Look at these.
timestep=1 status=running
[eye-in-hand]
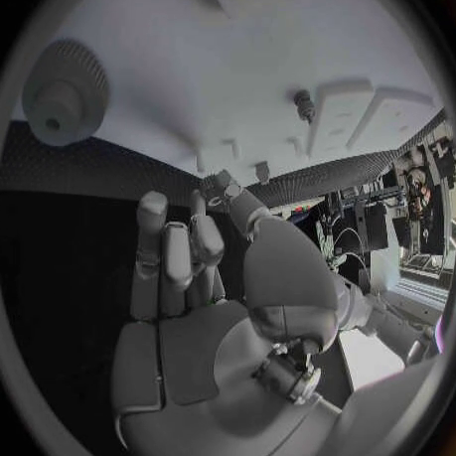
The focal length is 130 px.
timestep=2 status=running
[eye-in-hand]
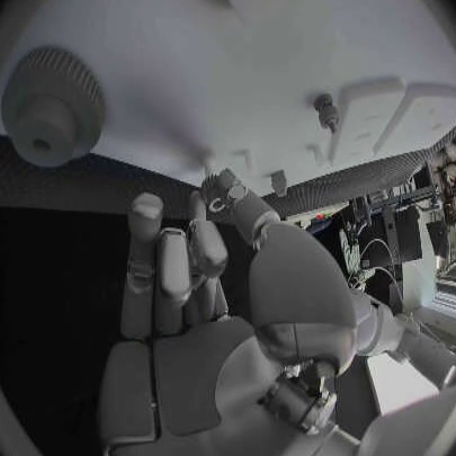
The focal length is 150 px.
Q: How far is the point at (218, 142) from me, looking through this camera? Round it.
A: 12 cm
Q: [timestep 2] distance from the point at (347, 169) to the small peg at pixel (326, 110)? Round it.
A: 20 cm
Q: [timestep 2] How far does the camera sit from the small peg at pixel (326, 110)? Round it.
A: 7 cm
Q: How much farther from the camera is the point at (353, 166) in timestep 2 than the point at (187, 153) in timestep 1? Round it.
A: 5 cm
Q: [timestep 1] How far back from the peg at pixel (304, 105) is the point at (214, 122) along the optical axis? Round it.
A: 3 cm
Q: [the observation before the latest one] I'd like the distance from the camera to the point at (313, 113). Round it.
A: 7 cm
